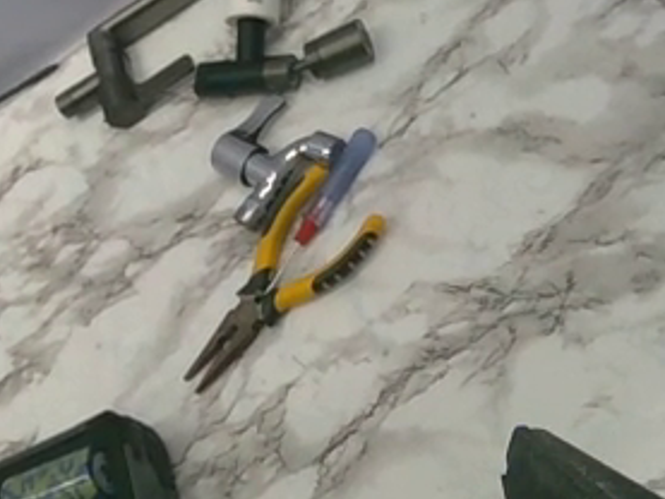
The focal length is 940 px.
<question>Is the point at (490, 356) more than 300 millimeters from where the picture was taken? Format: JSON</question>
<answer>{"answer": true}</answer>
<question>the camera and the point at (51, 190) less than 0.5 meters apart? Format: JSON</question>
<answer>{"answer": false}</answer>
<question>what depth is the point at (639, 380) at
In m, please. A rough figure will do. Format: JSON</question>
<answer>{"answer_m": 0.50}</answer>
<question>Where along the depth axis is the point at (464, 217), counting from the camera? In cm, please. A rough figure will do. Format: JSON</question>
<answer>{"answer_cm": 58}</answer>
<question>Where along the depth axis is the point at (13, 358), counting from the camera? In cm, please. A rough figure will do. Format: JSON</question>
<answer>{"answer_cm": 68}</answer>
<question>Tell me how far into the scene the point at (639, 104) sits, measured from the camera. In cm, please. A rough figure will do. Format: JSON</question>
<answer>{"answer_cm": 56}</answer>
